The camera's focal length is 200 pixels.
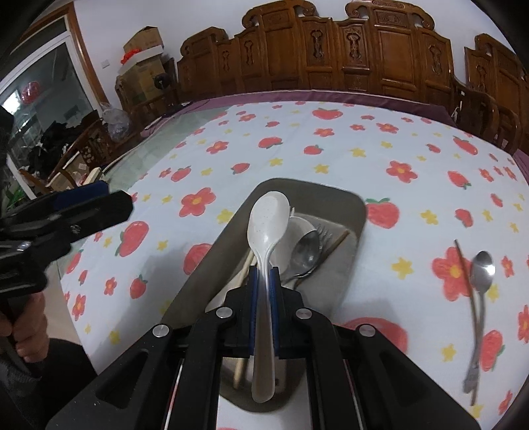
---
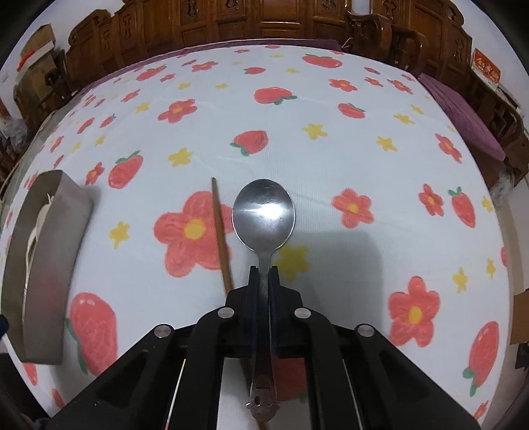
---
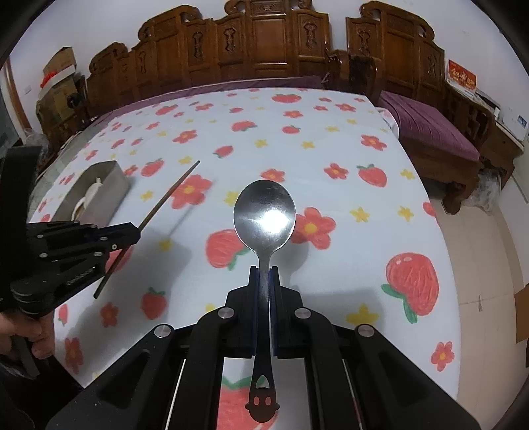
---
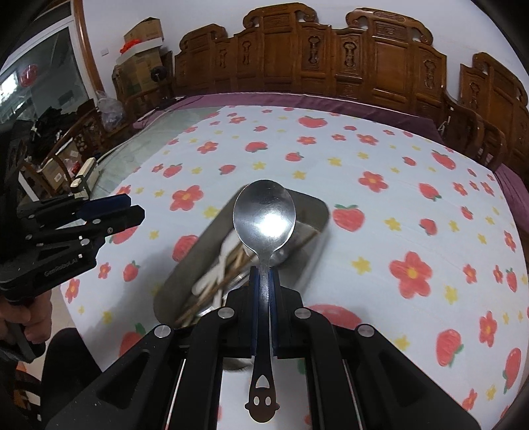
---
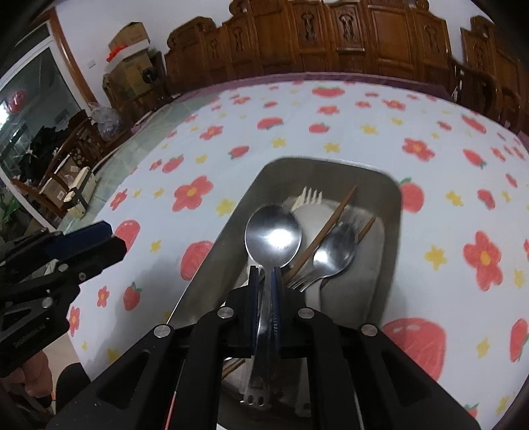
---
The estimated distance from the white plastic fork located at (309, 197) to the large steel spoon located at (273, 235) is 5.9 cm.
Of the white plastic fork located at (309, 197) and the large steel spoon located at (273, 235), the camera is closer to the large steel spoon.
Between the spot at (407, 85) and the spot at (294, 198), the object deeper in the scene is the spot at (407, 85).
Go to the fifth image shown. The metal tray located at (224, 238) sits 15.2 cm from the camera.
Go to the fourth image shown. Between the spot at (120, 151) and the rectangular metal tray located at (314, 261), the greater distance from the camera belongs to the spot at (120, 151).
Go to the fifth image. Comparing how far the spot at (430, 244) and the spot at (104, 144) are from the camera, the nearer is the spot at (430, 244).
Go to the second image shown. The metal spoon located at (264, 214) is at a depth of 13.9 cm.
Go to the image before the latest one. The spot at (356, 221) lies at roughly 27.3 cm from the camera.
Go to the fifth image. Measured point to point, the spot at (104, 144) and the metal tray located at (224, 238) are 171.7 cm apart.
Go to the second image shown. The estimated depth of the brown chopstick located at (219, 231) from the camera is 14.5 cm.
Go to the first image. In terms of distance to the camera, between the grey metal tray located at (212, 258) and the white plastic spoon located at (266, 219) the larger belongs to the grey metal tray.
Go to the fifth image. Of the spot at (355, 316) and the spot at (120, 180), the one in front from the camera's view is the spot at (355, 316).
